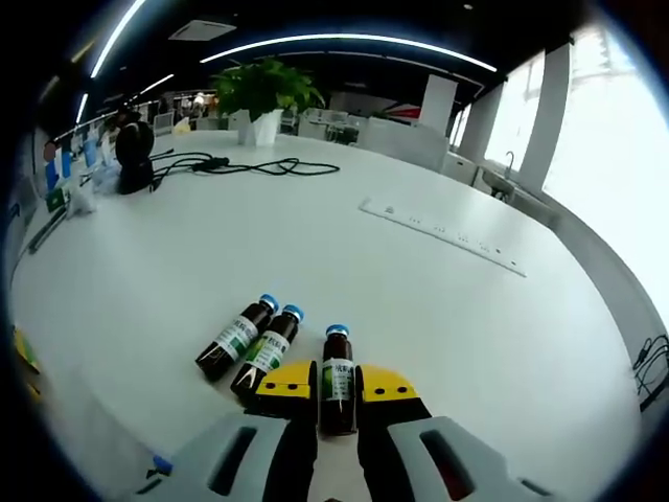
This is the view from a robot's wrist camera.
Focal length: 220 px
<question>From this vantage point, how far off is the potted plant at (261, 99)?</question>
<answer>49.5 centimetres</answer>
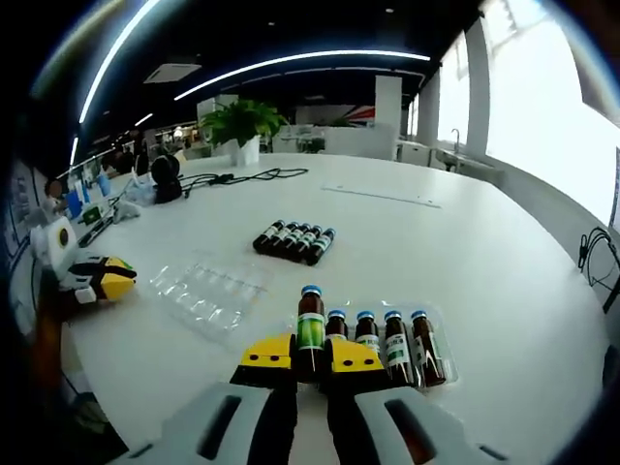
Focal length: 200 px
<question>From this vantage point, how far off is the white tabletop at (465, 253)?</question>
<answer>26.2 centimetres</answer>
